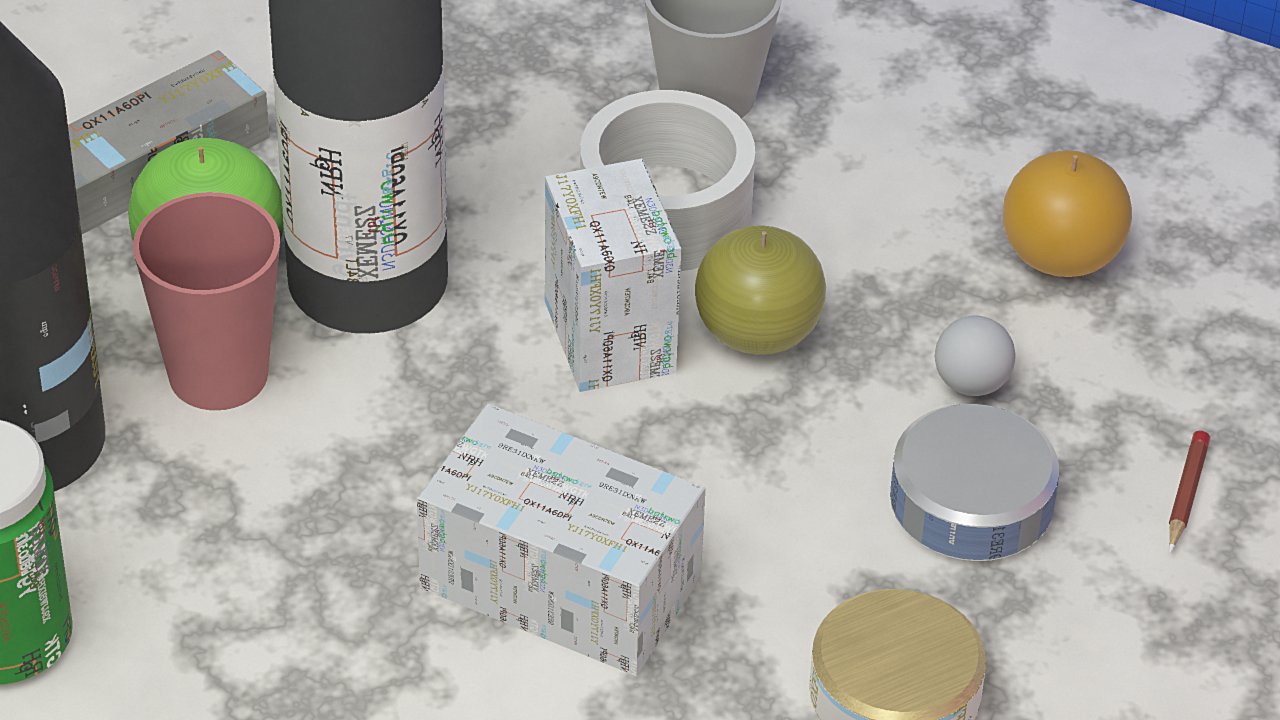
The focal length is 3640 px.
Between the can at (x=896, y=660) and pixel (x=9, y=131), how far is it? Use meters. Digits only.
0.50

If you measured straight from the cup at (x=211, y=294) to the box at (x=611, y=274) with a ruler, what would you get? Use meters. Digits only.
0.21

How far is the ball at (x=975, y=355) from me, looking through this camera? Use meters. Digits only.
1.91

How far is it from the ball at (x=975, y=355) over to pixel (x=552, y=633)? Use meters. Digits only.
0.28

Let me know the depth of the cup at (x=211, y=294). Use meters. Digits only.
1.85

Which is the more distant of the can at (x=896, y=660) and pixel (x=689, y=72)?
pixel (x=689, y=72)

